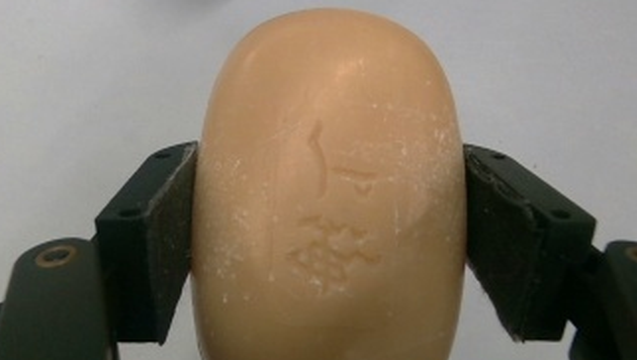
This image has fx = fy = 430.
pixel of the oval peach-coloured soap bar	(329, 214)
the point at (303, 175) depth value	7.6 centimeters
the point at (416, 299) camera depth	7.9 centimeters
